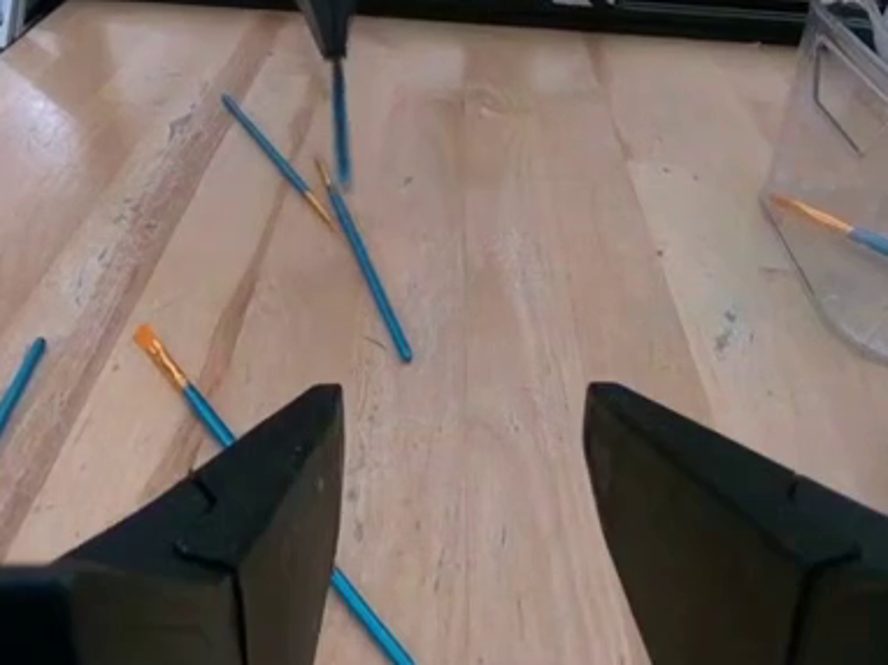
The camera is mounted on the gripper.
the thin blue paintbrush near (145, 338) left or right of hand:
Left.
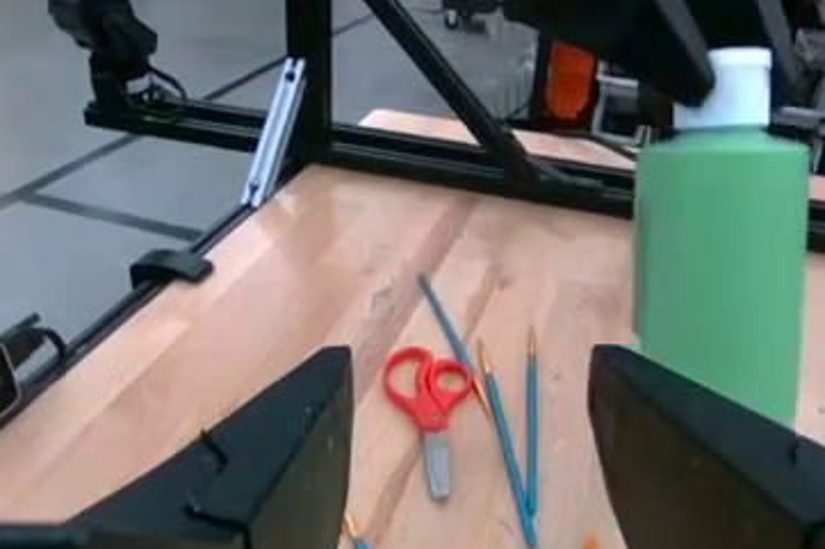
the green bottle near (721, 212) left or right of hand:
Right.
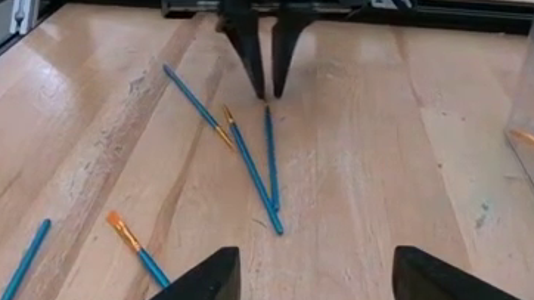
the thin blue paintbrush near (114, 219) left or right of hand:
Left.
